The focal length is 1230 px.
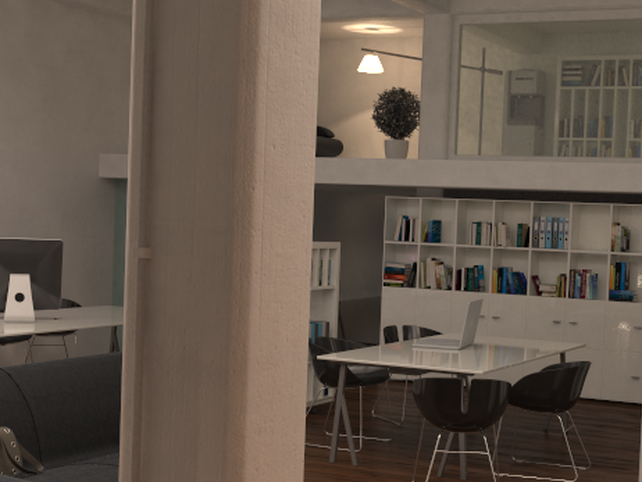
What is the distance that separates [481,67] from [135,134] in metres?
13.6

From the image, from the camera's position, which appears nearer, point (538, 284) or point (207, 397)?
point (207, 397)

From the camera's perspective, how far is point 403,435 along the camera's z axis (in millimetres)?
12433

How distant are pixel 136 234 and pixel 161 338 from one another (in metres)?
0.30

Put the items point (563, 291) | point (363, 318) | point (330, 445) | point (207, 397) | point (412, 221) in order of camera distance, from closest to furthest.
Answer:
1. point (207, 397)
2. point (330, 445)
3. point (563, 291)
4. point (412, 221)
5. point (363, 318)

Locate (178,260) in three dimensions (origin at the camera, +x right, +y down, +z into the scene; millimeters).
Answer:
(-385, 54, 3384)

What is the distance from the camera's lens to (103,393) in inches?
342

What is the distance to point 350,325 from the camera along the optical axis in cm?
2183

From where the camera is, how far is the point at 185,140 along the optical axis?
11.1 feet

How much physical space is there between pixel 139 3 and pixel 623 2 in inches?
515

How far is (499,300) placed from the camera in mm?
15829

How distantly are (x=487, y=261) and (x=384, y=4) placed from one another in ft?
12.7

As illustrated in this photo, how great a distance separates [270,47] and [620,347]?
491 inches

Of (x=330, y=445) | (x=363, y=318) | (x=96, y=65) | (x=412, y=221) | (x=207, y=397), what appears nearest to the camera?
(x=207, y=397)

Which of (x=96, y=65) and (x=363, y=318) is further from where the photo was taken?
(x=363, y=318)

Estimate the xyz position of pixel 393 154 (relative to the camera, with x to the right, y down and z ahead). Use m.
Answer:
(1.05, -1.24, 17.72)

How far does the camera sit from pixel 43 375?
8330 millimetres

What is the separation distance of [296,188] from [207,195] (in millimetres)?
296

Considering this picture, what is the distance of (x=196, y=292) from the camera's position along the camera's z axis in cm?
336

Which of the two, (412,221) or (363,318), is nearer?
(412,221)

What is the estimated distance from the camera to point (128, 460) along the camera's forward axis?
346 cm

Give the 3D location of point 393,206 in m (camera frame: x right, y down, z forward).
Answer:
(1.00, -0.47, 16.82)

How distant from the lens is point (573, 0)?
15871 millimetres
